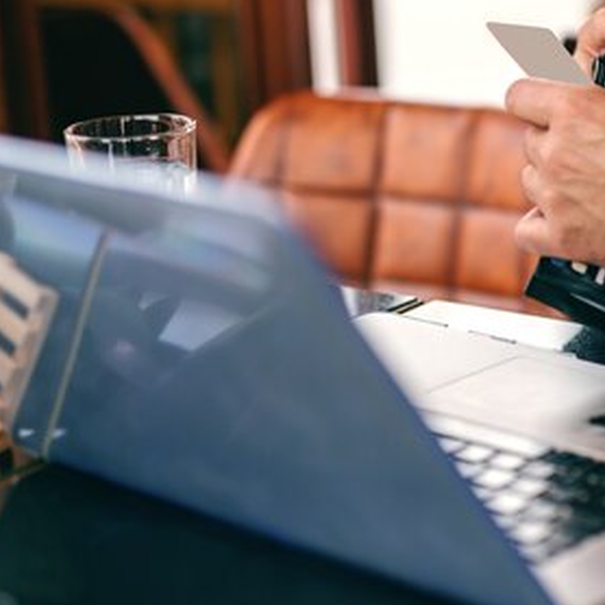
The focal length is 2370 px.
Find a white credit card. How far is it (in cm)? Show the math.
Pixel: (538, 53)
Endpoints: (486, 22), (588, 83)
Span in the image = √((588 − 486)² + (83 − 22)²) = 119 px
Physical span ≈ 5.6 cm
Distance = focal length × physical span ÷ span in the image = 2370 × 5.6 ÷ 119 = 111.5 cm
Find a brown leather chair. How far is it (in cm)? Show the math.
Pixel: (399, 192)
Endpoints: (249, 125), (534, 257)
Span in the image = √((534 − 249)² + (257 − 125)²) = 314 px
Physical span ≈ 25.0 cm
Distance = focal length × physical span ÷ span in the image = 2370 × 25.0 ÷ 314 = 188.7 cm
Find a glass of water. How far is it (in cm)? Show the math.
Pixel: (138, 149)
Endpoints: (64, 136), (194, 157)
Span in the image = √((194 − 64)² + (157 − 136)²) = 132 px
Physical span ≈ 6.7 cm
Distance = focal length × physical span ÷ span in the image = 2370 × 6.7 ÷ 132 = 120.3 cm
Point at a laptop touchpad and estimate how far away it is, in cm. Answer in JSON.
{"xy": [538, 392], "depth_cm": 108.5}
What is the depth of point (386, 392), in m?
0.880
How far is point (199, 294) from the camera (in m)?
0.914
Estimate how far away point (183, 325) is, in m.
0.935
